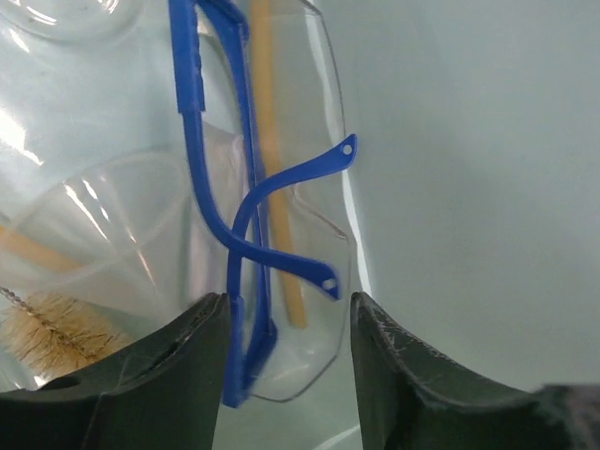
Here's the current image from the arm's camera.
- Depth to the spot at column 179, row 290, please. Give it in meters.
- about 0.161 meters
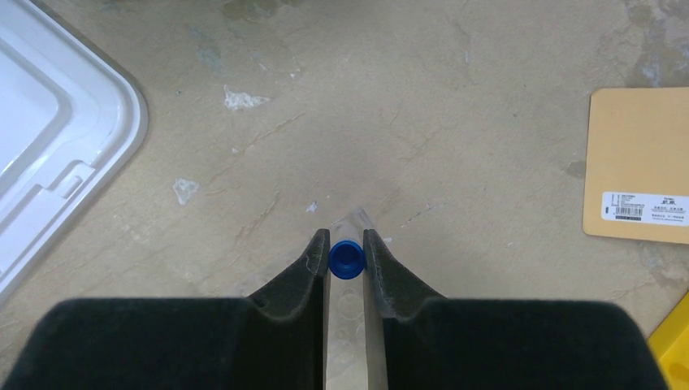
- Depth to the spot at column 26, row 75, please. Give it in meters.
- about 0.216 meters
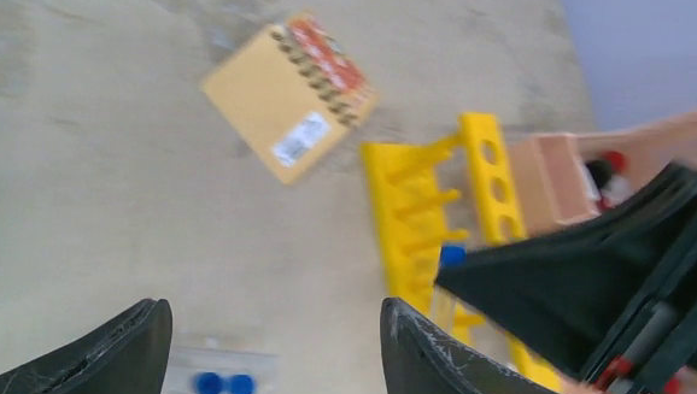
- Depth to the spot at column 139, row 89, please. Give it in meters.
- about 0.359 meters
